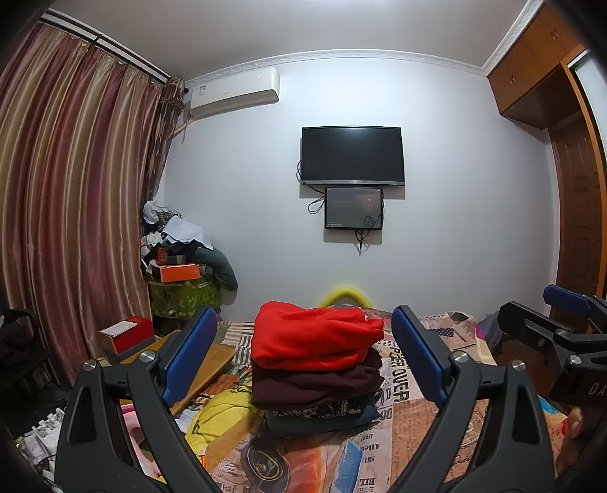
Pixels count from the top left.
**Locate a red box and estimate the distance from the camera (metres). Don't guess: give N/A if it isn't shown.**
column 129, row 334, 0.69 m

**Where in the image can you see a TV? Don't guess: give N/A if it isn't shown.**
column 351, row 156

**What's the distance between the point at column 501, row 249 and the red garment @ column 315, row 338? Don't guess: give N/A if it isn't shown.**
Around 1.81 m.

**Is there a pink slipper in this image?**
no

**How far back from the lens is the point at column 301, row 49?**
1.45 m.

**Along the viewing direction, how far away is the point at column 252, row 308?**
I'd say 1.68 m.

